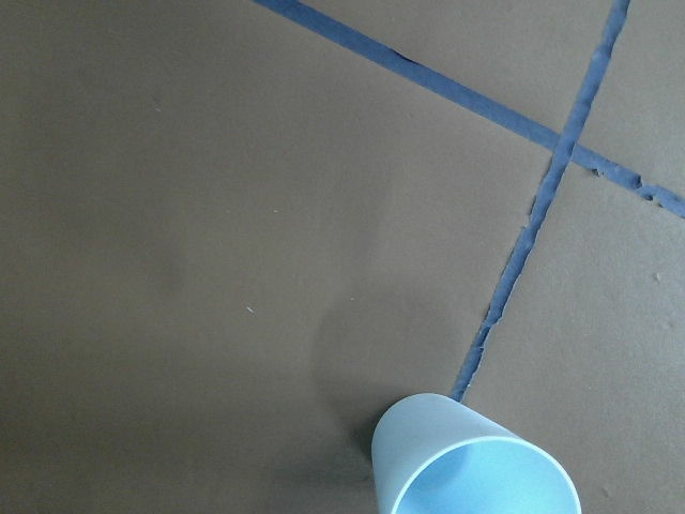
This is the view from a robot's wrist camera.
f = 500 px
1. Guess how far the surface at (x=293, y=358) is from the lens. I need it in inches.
10.1
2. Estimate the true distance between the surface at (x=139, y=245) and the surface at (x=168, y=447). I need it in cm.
10.2
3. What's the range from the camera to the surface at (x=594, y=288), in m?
0.274
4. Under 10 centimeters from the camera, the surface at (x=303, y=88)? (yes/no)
No
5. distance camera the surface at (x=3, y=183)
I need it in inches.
9.2
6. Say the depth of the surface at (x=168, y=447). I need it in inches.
9.9
